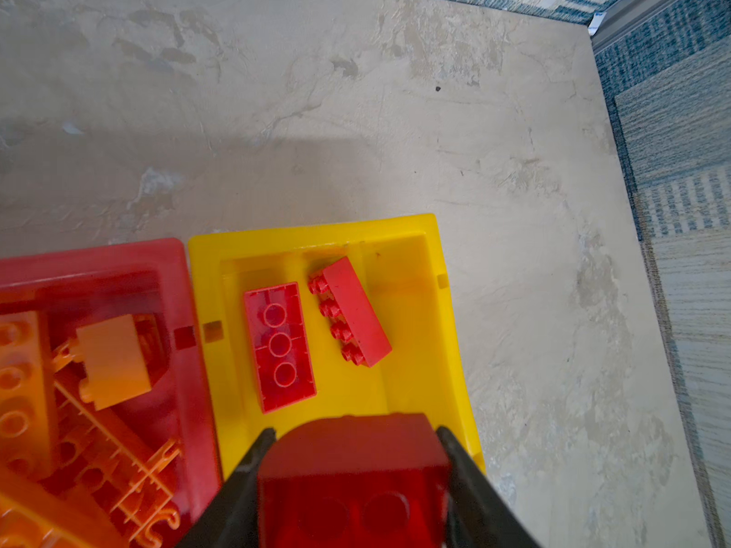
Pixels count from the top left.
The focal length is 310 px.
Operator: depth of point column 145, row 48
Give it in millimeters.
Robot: 179 mm
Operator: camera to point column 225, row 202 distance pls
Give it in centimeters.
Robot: 19.2 cm
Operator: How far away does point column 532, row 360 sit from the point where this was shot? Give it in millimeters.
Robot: 302 mm
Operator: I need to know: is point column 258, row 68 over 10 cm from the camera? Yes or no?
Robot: Yes
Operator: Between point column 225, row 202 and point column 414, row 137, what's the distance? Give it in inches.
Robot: 6.4 in
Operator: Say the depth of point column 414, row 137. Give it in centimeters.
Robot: 26.2 cm
